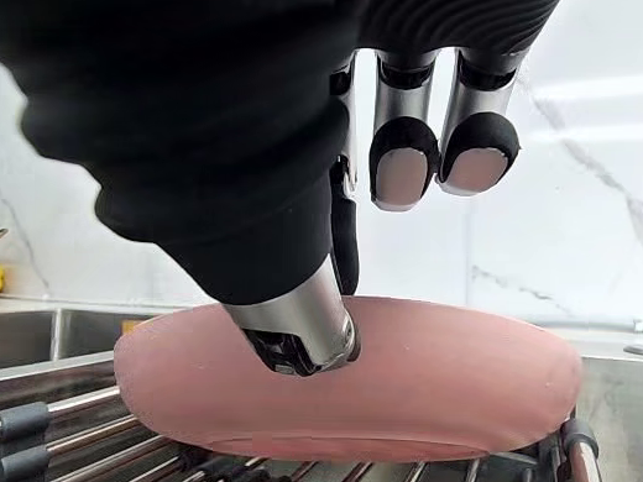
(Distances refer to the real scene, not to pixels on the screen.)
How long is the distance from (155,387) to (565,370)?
140mm

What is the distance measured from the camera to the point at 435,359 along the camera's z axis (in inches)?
4.34

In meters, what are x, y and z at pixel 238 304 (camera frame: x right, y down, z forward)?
(-0.015, 0.012, 0.069)

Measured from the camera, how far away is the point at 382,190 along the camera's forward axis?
0.423 ft

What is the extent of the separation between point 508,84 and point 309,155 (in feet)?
0.29

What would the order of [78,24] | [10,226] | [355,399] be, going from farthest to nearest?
[10,226] > [355,399] > [78,24]

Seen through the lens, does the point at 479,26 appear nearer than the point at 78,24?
No

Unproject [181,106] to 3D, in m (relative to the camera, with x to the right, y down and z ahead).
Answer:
(-0.016, -0.015, 0.044)

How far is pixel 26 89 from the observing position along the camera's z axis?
46 mm

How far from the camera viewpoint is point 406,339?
0.368 ft

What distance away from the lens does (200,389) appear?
11.9 centimetres

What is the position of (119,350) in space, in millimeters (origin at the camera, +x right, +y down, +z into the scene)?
(-72, 39, 137)

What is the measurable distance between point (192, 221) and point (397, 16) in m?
0.06

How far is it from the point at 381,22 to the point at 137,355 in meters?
0.12

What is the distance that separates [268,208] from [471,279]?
1.328ft

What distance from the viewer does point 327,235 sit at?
7.1 cm

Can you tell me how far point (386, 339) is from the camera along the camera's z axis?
112mm

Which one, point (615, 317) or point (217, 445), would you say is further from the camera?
point (615, 317)

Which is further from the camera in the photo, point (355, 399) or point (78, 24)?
point (355, 399)

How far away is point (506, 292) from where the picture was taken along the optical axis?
1.306 feet

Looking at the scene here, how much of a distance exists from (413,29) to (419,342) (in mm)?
83

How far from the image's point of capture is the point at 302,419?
4.42 inches

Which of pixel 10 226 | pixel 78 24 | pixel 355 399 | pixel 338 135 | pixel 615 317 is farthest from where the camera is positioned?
pixel 10 226
